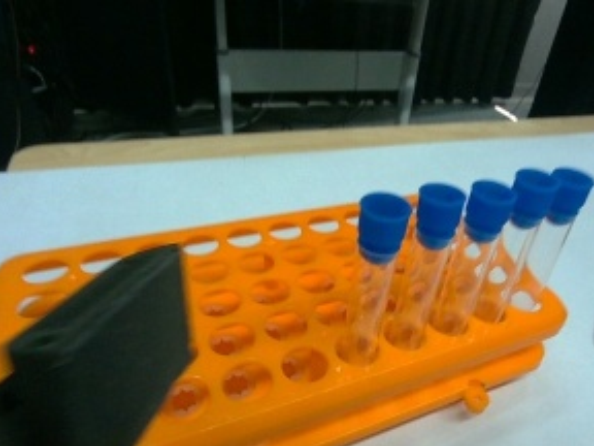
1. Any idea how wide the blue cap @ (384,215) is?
15 millimetres.
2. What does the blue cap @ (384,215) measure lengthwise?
23 millimetres.
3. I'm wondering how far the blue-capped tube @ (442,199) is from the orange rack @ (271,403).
94 millimetres.
